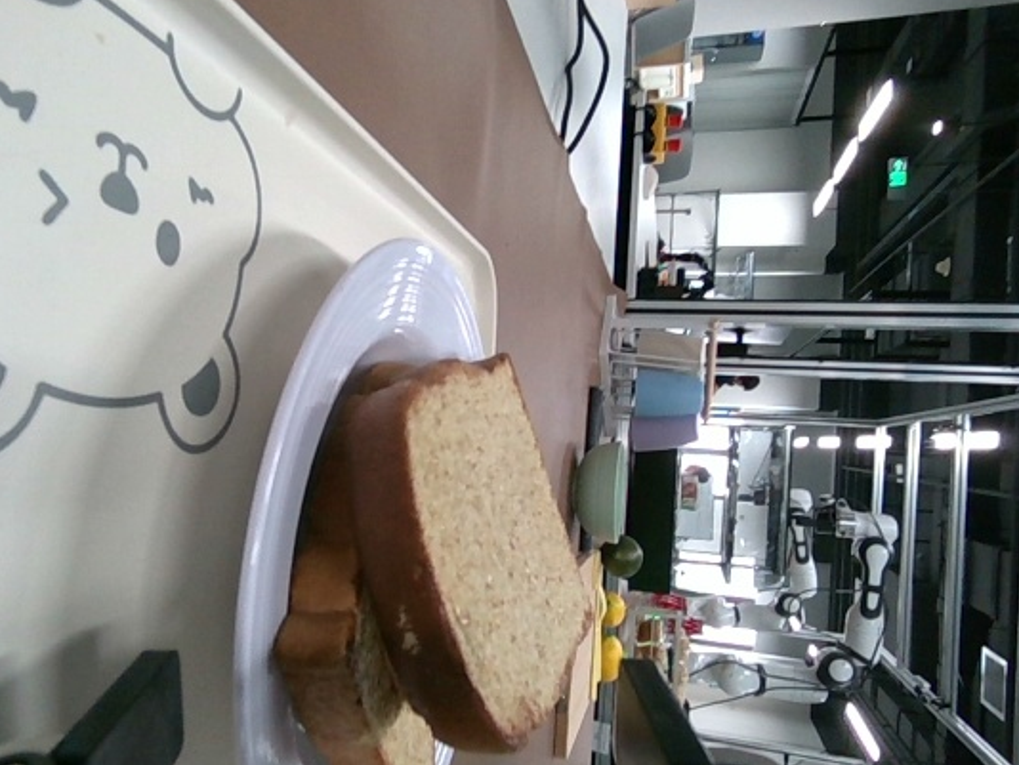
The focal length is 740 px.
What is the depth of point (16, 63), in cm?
13.6
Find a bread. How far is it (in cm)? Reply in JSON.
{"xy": [483, 607], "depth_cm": 19.7}
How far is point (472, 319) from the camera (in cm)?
32.8
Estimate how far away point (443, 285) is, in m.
0.28
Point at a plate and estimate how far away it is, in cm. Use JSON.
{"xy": [403, 310], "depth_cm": 25.0}
